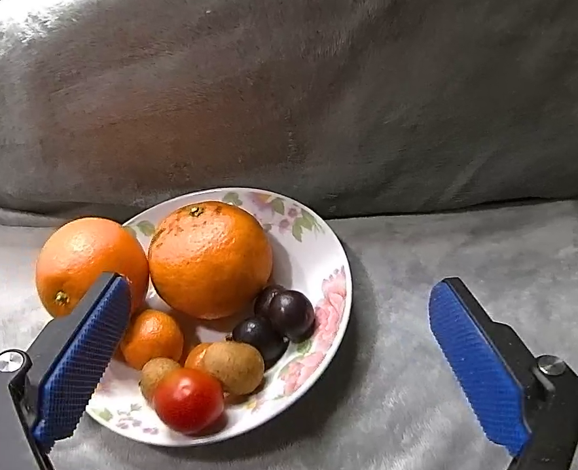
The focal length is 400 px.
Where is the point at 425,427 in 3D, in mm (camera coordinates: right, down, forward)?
(66, 97, 175)

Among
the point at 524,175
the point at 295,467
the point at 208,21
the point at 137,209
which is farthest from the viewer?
the point at 137,209

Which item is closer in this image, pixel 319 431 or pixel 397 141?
pixel 319 431

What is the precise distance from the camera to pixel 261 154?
26.0 centimetres

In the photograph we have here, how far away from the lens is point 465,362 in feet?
0.315

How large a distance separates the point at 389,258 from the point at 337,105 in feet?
0.333

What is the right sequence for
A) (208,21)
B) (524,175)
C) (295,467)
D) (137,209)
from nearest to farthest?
(295,467)
(208,21)
(524,175)
(137,209)

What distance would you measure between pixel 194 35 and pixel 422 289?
0.200 meters

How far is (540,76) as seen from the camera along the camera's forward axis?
19.1 cm

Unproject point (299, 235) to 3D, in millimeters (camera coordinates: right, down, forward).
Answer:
(6, 0, 251)

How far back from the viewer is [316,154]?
0.255 m

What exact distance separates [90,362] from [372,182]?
0.213 m

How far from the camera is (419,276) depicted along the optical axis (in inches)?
9.39

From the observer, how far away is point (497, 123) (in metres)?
0.218

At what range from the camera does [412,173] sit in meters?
0.253

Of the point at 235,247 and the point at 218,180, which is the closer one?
the point at 235,247

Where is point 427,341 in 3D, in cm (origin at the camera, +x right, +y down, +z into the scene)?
(7.5, 6.0, 20.8)

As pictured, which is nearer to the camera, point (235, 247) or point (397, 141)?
point (235, 247)

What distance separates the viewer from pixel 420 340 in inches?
8.27

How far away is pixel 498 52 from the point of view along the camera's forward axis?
187 mm

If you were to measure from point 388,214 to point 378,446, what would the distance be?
0.535ft

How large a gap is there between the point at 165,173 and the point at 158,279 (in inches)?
3.72

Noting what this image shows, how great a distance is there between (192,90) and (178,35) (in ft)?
0.118
